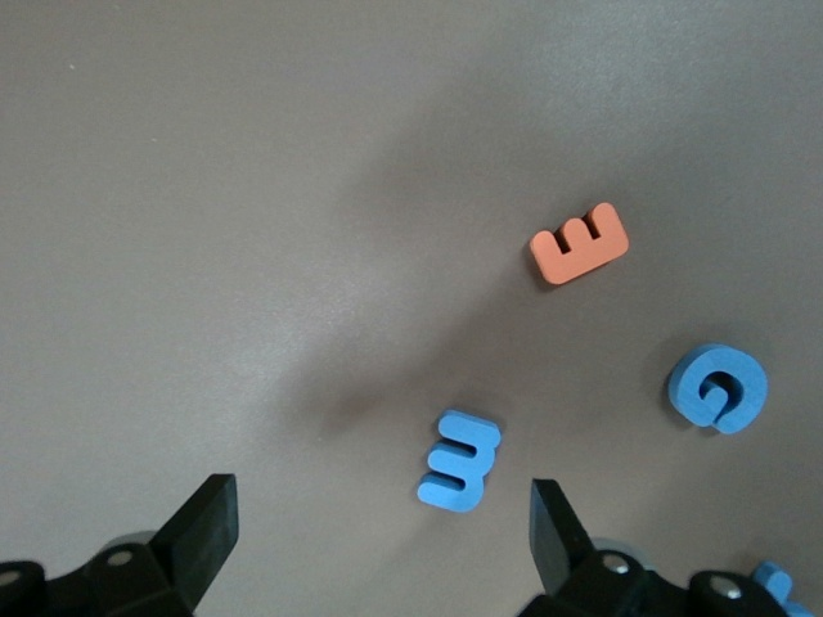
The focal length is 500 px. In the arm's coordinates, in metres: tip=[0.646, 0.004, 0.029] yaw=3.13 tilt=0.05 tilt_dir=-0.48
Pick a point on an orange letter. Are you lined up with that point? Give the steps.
Orange letter: pixel (589, 250)
Where the gripper would land: (394, 463)
Gap right in the picture ≈ 0.074 m
Gap up in the picture ≈ 0.083 m
Picture right, in the arm's axes = (cos(yaw), sin(yaw)) = (cos(3.13), sin(3.13)) = (-1.000, 0.012)
Picture up, in the arm's axes = (-sin(yaw), cos(yaw)) = (-0.012, -1.000)
Move = gap right × picture right + gap up × picture up = 0.074 × (-1.000, 0.012) + 0.083 × (-0.012, -1.000) = (-0.075, -0.082) m
Goal = tip + move = (0.646, 0.004) + (-0.075, -0.082) = (0.571, -0.078) m
Distance to move = √((-0.075)² + (-0.082)²) = 0.111 m
Lined up (within 0.02 m)? 0.111 ≥ 0.02, so no
